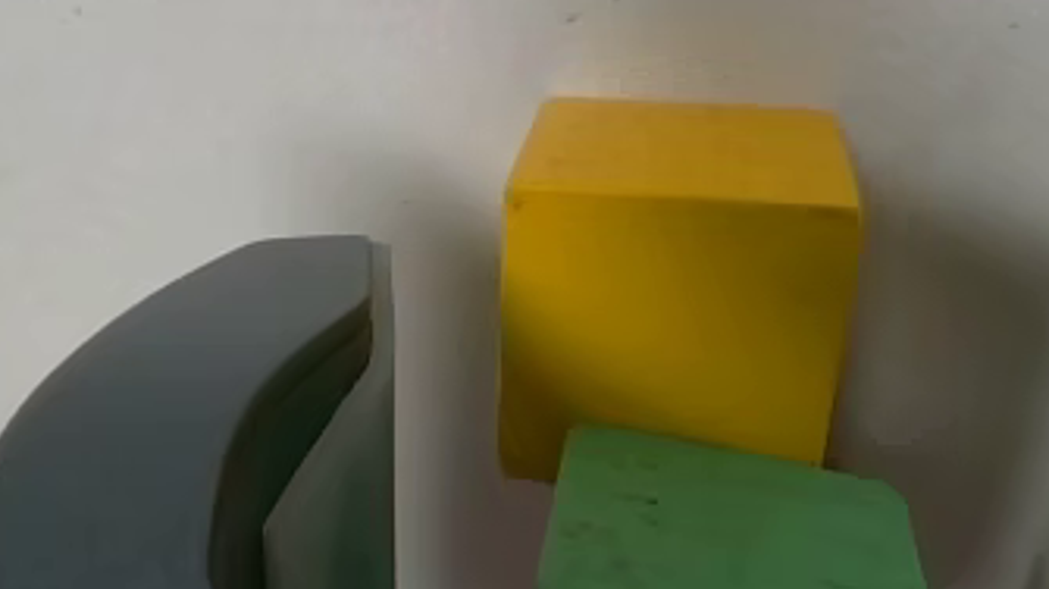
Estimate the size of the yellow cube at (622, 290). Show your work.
Actual size ≈ 3.9 cm
Edges: (501, 288), (849, 295)
Apparent size = sqrt((849 - 501)^2 + (295 - 288)^2) = 348 px
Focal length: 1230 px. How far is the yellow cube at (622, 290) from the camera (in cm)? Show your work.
Depth = focal length * actual size / apparent size = 1230 * 3.9 / 348 = 13.8 cm
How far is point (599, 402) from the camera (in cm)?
14.7
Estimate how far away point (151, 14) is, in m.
0.181
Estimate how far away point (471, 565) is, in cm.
21.5
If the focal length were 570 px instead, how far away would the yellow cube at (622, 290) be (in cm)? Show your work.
Depth = focal length * actual size / apparent size = 570 * 3.9 / 348 = 6.4 cm
